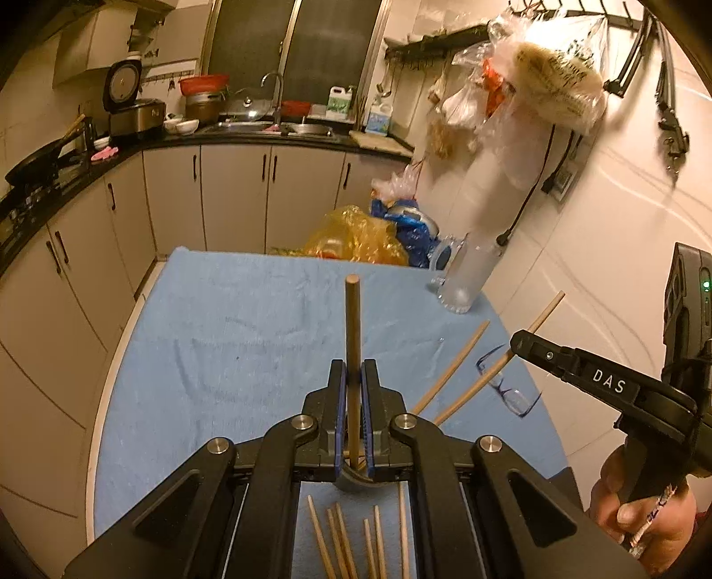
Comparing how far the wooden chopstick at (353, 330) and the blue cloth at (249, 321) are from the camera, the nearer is the wooden chopstick.
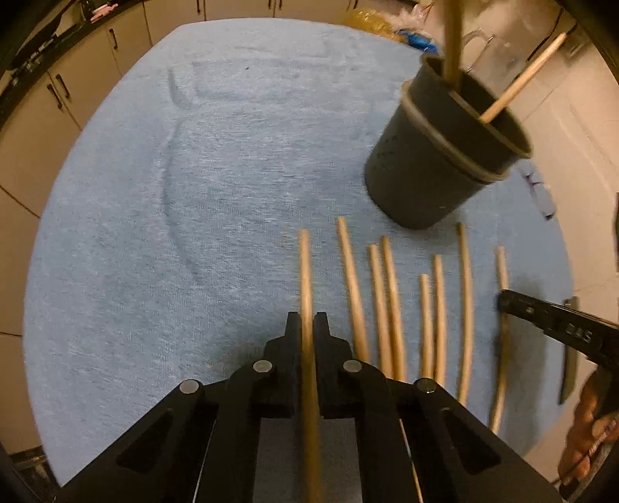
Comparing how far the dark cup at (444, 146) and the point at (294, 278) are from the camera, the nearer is the dark cup at (444, 146).
